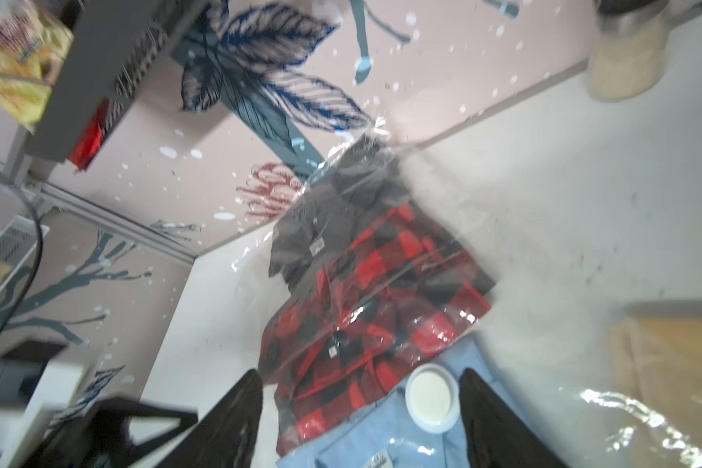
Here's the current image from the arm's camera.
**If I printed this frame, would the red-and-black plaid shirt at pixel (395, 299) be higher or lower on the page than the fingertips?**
higher

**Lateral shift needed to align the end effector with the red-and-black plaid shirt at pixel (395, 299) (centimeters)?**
right by 4.6

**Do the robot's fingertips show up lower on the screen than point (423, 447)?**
no

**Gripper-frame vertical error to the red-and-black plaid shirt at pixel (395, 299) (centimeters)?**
down by 12.4

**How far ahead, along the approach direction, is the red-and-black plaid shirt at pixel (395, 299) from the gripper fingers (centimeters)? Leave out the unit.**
19.0

